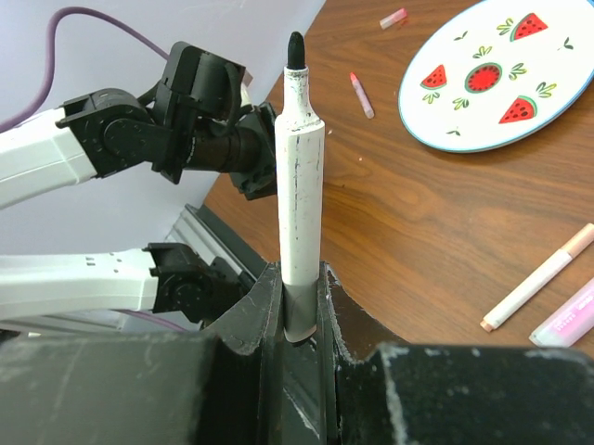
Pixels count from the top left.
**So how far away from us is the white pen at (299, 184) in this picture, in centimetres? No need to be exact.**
10 centimetres

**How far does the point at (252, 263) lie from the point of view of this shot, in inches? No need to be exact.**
22 inches

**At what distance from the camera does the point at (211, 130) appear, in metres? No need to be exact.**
0.37 metres

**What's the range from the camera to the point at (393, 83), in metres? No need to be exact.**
0.51 metres

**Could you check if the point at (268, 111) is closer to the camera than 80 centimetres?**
yes

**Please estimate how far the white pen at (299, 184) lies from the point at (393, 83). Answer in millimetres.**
468 millimetres

